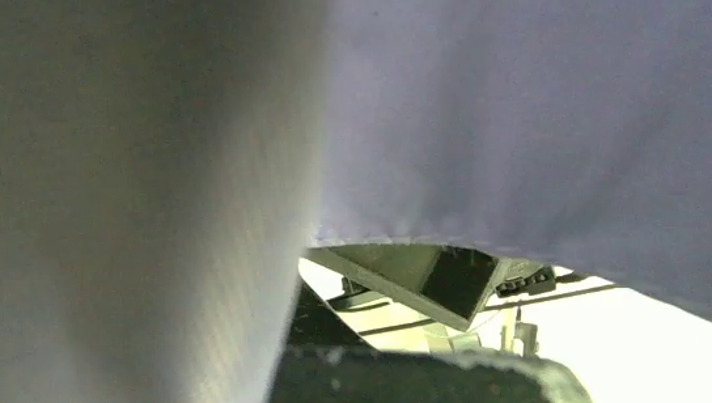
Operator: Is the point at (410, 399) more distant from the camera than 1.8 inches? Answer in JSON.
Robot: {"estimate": false}
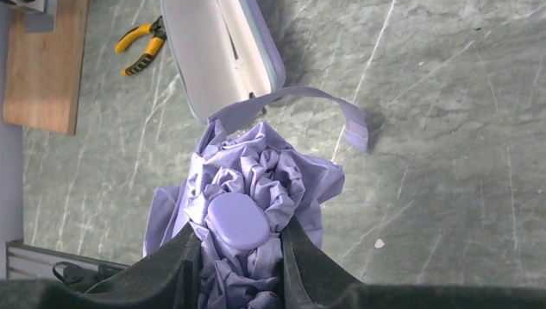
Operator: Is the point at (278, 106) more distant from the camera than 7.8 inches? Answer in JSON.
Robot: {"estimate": true}
